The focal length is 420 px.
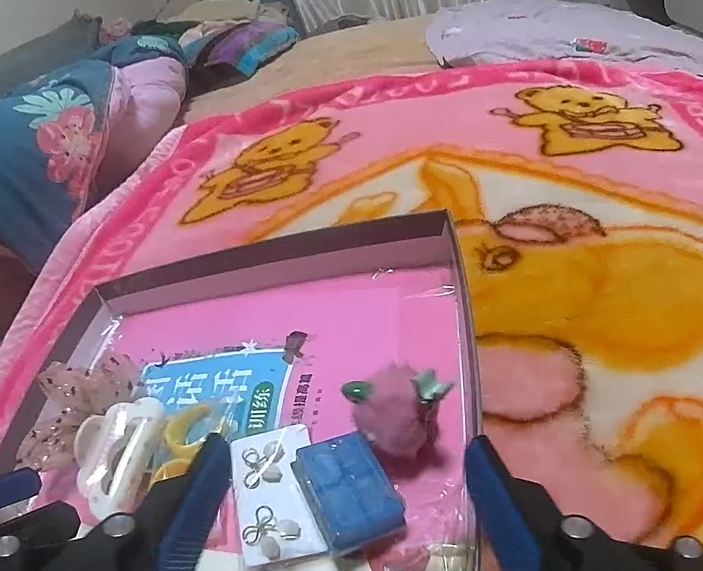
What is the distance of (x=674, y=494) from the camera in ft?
0.400

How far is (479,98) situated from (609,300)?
1.186 feet

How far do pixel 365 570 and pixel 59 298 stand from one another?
0.471 metres

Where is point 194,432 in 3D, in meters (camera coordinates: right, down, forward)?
(-0.084, 0.077, 0.202)

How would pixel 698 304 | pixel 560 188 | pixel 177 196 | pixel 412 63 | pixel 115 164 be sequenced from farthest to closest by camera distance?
pixel 412 63 > pixel 115 164 > pixel 177 196 > pixel 560 188 > pixel 698 304

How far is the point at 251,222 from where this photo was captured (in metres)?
0.386

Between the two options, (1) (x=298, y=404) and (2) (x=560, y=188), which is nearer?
(1) (x=298, y=404)

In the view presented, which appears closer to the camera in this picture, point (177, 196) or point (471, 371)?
point (471, 371)

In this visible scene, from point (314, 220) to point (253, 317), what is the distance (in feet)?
0.363

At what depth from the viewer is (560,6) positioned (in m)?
1.078

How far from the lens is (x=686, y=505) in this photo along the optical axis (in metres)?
0.116

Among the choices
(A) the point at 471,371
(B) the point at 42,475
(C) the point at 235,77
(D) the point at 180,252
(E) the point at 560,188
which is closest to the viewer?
(A) the point at 471,371

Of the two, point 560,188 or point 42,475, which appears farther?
point 560,188

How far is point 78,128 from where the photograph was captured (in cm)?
48.2

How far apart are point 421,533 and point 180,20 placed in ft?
7.848

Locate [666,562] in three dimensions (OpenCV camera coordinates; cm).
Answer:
(6.8, 5.5, 5.5)

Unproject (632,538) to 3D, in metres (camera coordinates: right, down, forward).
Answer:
(0.115, 0.097, 0.117)

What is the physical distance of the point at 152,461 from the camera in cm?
18.7

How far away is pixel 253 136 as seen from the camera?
0.582m

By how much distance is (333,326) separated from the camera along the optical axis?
0.252 metres

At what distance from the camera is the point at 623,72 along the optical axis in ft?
1.544

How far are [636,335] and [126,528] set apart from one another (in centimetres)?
23.6

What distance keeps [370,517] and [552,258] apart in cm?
19.5
